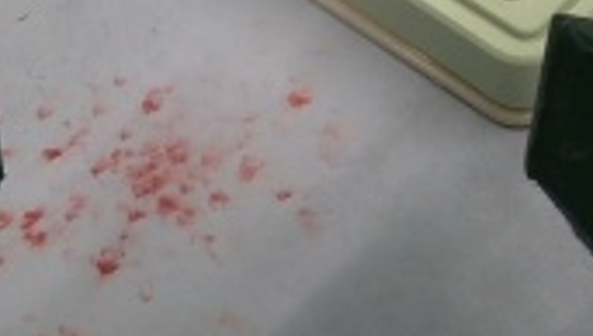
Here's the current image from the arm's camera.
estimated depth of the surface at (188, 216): 14.7 cm
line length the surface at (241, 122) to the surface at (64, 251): 4.4 cm
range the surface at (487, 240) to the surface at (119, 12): 9.8 cm
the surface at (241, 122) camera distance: 15.4 cm
